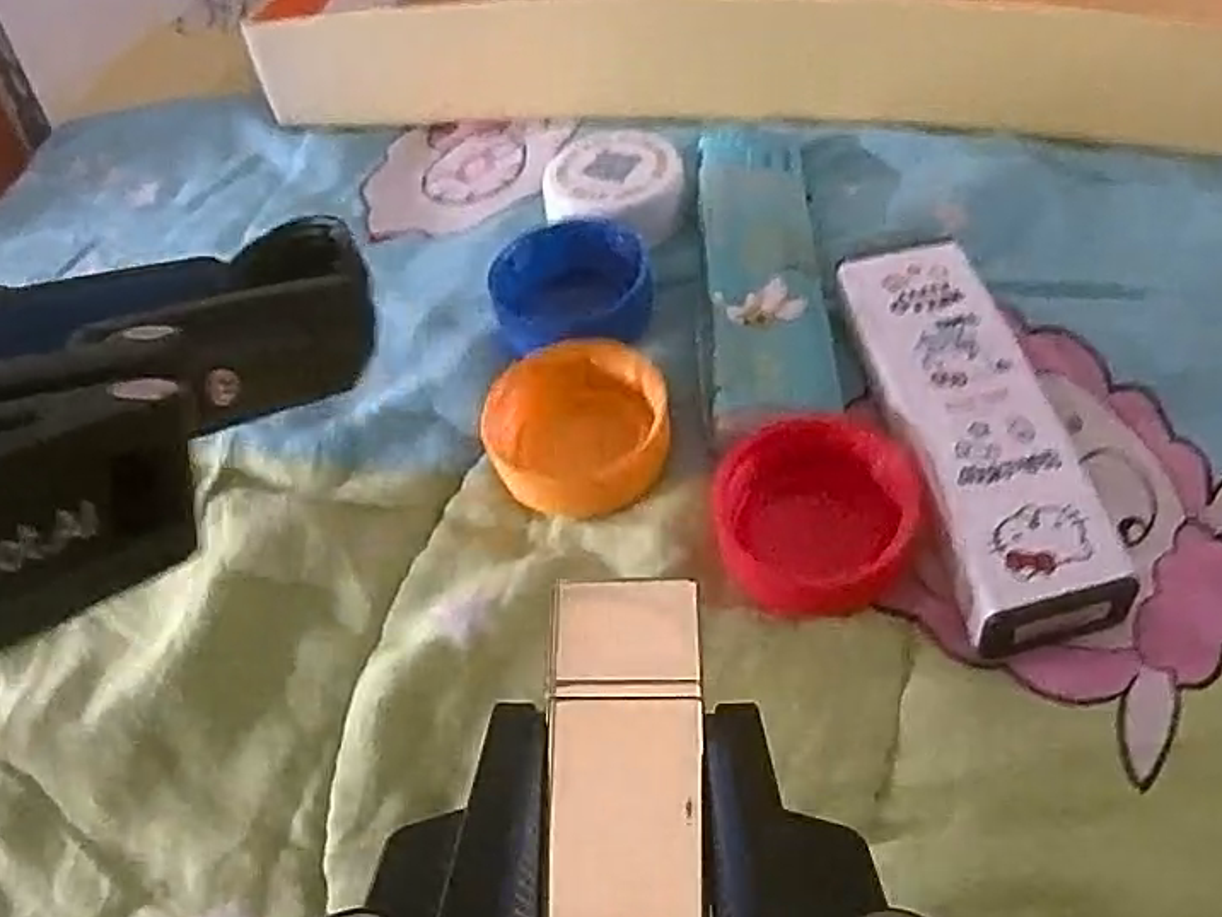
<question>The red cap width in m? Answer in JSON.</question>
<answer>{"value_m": 0.032}</answer>
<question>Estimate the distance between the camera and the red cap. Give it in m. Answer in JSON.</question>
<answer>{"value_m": 0.163}</answer>
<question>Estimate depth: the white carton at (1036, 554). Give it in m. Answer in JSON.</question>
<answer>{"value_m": 0.143}</answer>
